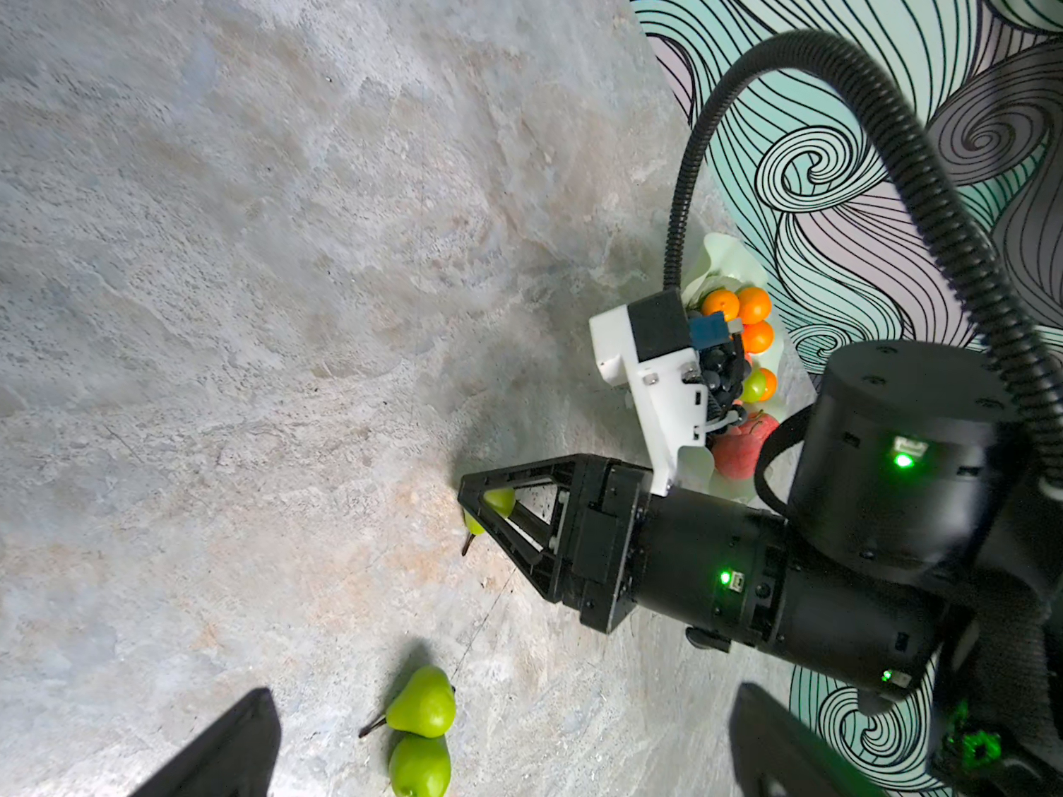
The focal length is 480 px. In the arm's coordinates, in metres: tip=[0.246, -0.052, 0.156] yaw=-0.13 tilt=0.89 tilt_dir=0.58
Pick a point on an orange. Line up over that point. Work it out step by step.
Orange: at (721, 295)
Where the gripper would land: (257, 582)
Offset right in the picture: about 0.363 m
Offset up in the picture: about 0.191 m
Picture right, in the arm's axes = (cos(yaw), sin(yaw)) = (cos(-0.13), sin(-0.13)) = (0.992, -0.130)
Picture up, in the arm's axes = (-sin(yaw), cos(yaw)) = (0.130, 0.992)
Move = offset right * picture right + offset up * picture up = 0.363 * (0.992, -0.130) + 0.191 * (0.130, 0.992) = (0.385, 0.142) m
New position = tip + move = (0.246, -0.052) + (0.385, 0.142) = (0.631, 0.090) m
Distance to move = sqrt(0.385^2 + 0.142^2) = 0.410 m
Lined up before moving (within 0.02 m)? 0.410 >= 0.02, so no
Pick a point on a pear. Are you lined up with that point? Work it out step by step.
Pear: at (419, 761)
Where the gripper would land: (257, 582)
Offset right in the picture: about 0.070 m
Offset up in the picture: about -0.087 m
Picture right, in the arm's axes = (cos(yaw), sin(yaw)) = (cos(-0.13), sin(-0.13)) = (0.992, -0.130)
Picture up, in the arm's axes = (-sin(yaw), cos(yaw)) = (0.130, 0.992)
Move = offset right * picture right + offset up * picture up = 0.070 * (0.992, -0.130) + (-0.087) * (0.130, 0.992) = (0.058, -0.095) m
New position = tip + move = (0.246, -0.052) + (0.058, -0.095) = (0.304, -0.147) m
Distance to move = sqrt(0.058^2 + (-0.095)^2) = 0.111 m
Lined up (within 0.02 m)? 0.111 >= 0.02, so no
